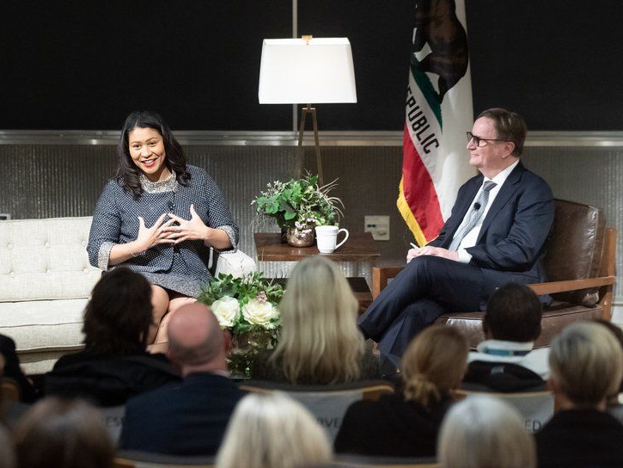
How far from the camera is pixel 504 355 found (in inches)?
200

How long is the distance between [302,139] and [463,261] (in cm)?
214

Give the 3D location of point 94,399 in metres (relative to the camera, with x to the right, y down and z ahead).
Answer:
(-0.52, 0.40, 4.51)

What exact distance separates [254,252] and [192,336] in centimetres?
676

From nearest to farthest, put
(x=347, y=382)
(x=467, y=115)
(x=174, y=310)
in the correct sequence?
1. (x=347, y=382)
2. (x=174, y=310)
3. (x=467, y=115)

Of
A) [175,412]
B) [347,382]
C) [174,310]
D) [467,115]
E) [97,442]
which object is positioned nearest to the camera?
[97,442]

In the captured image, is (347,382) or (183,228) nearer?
(347,382)

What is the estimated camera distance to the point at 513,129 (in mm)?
8037

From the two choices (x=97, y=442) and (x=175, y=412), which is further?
(x=175, y=412)

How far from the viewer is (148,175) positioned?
8160 millimetres

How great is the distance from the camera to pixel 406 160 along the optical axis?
10057 millimetres

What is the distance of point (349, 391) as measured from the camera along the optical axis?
434cm

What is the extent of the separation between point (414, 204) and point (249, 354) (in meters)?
3.56

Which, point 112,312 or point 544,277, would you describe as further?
point 544,277

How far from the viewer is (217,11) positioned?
10.6 metres

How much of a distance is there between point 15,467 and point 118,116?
26.0ft

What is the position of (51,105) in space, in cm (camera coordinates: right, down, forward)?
(-147, -72, 1056)

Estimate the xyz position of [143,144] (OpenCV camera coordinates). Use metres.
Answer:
(-0.71, -0.38, 7.89)

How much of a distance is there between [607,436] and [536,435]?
0.19 meters

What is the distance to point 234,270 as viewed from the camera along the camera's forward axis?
26.2ft

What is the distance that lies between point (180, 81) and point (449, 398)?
6.74 meters

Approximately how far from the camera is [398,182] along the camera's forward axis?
10.9 metres

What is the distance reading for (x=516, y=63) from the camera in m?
10.7
